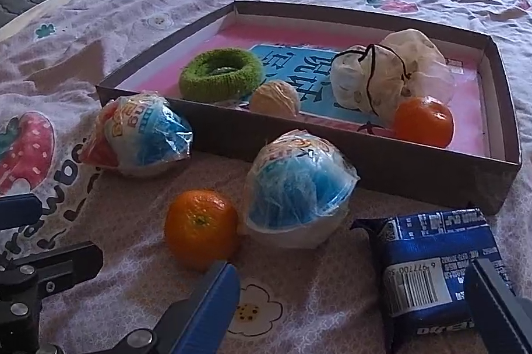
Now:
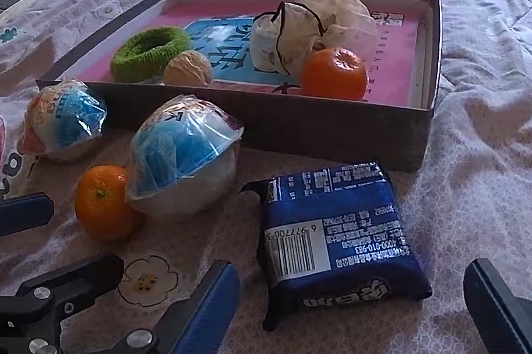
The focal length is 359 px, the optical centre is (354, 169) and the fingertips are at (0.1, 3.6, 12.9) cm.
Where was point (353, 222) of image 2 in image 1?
[466, 260]
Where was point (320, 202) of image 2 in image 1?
[436, 242]
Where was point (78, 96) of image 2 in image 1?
[164, 113]
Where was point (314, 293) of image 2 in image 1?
[431, 322]
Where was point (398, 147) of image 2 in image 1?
[485, 193]
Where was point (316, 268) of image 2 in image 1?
[438, 300]
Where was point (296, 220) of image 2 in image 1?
[417, 258]
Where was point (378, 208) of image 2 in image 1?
[485, 249]
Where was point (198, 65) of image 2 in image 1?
[290, 96]
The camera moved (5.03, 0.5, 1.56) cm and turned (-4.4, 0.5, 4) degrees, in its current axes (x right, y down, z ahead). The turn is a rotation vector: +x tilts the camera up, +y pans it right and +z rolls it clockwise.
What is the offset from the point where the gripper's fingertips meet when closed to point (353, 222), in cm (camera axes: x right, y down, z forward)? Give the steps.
In image 1: (466, 260)
Lens distortion: small
Corrected for the turn = (466, 260) rotated by (4.4, -0.5, -4) degrees = (466, 223)
Disparity in x = 466 − 353 = 113 px
Pixels from centre = 466 − 354 = 112 px
Depth = (focal length × move right − pixels from centre × move ahead) ÷ disparity = (359 × 5.03 − 112 × 1.56) ÷ 113 = (1805.77 − 174.72) ÷ 113 = 1631.05 ÷ 113 = 14.4 cm
Right of the camera = (x − centre x) × depth ÷ focal length = (353 − 354) × 14.4 ÷ 359 = 0.0 cm
Down from the camera = (y − centre y) × depth ÷ focal length = (222 − 169) × 14.4 ÷ 359 = 2.1 cm
Offset = (right, down, depth) − fingertips = (0.0, 2.1, 14.4) − (0.1, 3.6, 12.9) = (-0.1, -1.5, 1.5) cm
If I closed now, would that point be between the fingertips? no
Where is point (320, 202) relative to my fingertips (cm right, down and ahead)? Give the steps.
In image 1: (436, 242)
Lens distortion: small
Corrected for the turn = (436, 242) rotated by (4.4, -0.5, -4) degrees = (436, 208)
Disparity in x = 436 − 320 = 116 px
Pixels from centre = 436 − 354 = 82 px
Depth = (focal length × move right − pixels from centre × move ahead) ÷ disparity = (359 × 5.03 − 82 × 1.56) ÷ 116 = (1805.77 − 127.92) ÷ 116 = 1677.85 ÷ 116 = 14.5 cm
Right of the camera = (x − centre x) × depth ÷ focal length = (320 − 354) × 14.5 ÷ 359 = -1.4 cm
Down from the camera = (y − centre y) × depth ÷ focal length = (202 − 169) × 14.5 ÷ 359 = 1.3 cm
Offset = (right, down, depth) − fingertips = (-1.4, 1.3, 14.5) − (0.1, 3.6, 12.9) = (-1.5, -2.3, 1.6) cm
If I closed now, would that point be between the fingertips? no
